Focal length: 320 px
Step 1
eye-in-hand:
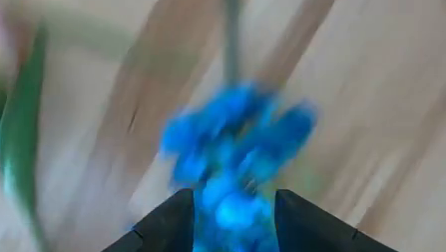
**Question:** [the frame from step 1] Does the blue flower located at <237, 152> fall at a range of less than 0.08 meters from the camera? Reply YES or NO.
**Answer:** NO

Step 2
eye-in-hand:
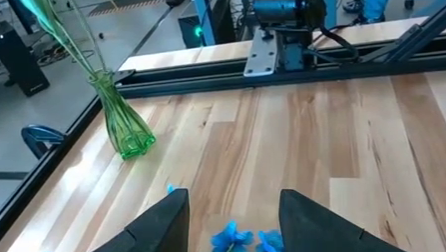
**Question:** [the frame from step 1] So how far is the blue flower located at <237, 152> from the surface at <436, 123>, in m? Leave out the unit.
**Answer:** 0.130

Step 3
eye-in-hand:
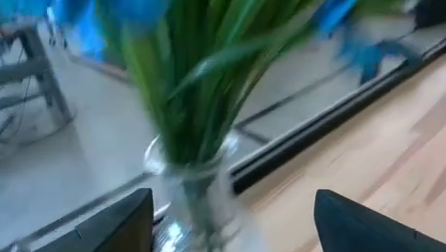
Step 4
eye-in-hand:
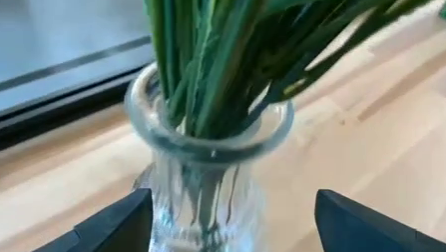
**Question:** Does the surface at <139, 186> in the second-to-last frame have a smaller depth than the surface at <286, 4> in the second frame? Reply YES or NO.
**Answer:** NO

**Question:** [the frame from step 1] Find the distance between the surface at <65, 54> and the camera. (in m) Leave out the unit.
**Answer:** 0.182

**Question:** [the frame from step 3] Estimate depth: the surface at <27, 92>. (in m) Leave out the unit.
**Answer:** 2.802

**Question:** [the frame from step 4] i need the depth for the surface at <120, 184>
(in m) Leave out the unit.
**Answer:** 0.230

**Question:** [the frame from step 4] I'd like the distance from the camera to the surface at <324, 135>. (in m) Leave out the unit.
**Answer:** 0.292

